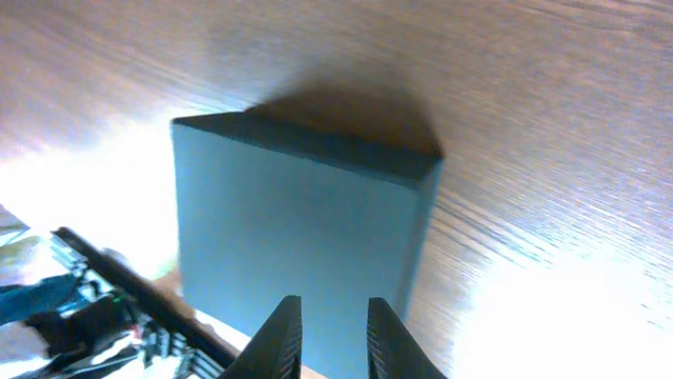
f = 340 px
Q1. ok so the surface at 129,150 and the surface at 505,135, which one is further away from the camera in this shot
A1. the surface at 129,150

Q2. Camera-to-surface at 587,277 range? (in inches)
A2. 9.6 inches

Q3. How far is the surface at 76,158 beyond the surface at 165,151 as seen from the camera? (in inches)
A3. 3.7 inches

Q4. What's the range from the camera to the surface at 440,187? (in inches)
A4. 10.7 inches

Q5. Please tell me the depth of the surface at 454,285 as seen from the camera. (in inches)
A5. 11.5 inches

